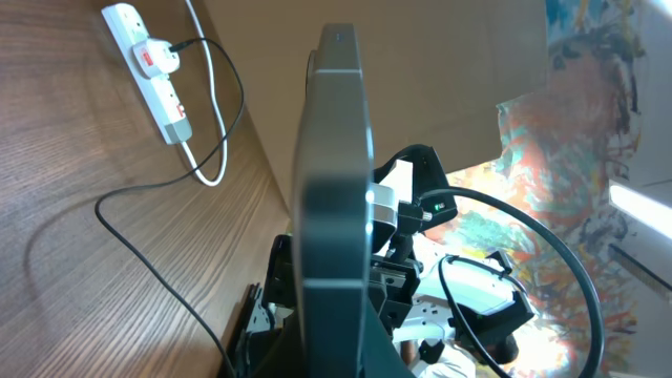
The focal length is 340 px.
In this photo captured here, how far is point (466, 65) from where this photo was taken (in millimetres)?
863

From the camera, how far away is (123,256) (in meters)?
0.394

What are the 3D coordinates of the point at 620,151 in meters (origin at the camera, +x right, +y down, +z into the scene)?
(1.953, -0.264, 2.318)

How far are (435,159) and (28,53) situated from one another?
415 millimetres

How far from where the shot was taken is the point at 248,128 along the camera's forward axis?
2.937 ft

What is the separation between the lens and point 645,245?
100.76 inches

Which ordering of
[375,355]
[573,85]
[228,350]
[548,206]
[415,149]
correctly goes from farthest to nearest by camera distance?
[548,206] > [573,85] > [228,350] > [415,149] > [375,355]

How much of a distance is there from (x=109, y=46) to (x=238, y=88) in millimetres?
446

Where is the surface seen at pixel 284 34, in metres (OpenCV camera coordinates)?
(-0.131, -0.389, 0.847)

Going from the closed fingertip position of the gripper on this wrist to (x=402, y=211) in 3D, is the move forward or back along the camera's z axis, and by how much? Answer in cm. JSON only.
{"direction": "forward", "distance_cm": 9.5}

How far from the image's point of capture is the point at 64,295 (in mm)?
315

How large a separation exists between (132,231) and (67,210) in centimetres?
8.6

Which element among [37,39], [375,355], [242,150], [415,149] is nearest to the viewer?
[375,355]

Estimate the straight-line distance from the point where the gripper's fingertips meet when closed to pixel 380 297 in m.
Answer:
0.127

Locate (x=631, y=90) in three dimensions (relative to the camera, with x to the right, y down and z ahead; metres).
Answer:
(1.896, -0.637, 2.162)

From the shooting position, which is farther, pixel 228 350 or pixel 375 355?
pixel 228 350

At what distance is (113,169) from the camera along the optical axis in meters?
0.413

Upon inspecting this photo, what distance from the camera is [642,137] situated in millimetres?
2266

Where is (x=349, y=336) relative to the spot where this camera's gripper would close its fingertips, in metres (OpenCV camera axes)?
(0.003, -0.009, -0.037)

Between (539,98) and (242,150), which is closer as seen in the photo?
(242,150)

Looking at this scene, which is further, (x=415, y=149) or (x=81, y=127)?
(x=81, y=127)

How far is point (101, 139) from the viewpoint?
15.94 inches

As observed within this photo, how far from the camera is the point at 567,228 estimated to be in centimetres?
256.8

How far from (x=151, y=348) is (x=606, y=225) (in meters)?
3.101

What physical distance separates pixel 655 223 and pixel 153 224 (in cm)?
281.4

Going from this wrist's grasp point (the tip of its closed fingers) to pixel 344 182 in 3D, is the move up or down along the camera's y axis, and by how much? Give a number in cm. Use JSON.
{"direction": "up", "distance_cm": 3.5}

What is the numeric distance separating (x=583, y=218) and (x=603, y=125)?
0.707 m
